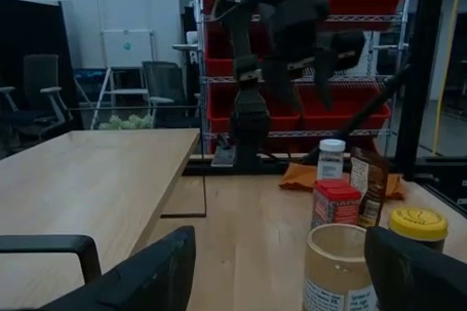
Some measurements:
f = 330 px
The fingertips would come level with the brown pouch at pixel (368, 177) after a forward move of 33.7 cm.
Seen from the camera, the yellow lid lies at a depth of 29.4 cm.
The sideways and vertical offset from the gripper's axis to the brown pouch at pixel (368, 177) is 15.0 cm right and 9.1 cm down.
